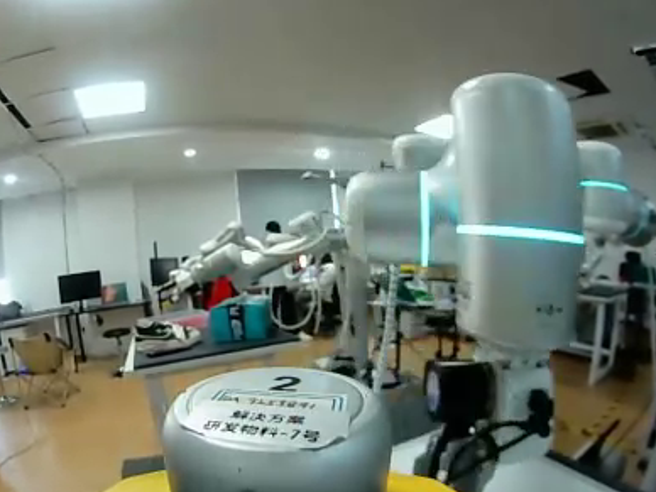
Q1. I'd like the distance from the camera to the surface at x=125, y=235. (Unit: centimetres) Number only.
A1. 435.8

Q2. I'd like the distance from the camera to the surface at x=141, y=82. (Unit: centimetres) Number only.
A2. 234.7

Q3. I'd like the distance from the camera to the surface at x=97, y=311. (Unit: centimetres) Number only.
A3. 371.2

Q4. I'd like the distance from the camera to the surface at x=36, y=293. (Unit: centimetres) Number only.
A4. 360.4

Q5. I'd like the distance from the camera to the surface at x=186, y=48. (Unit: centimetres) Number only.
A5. 214.9

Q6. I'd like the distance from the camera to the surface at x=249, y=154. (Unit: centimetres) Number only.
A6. 459.6

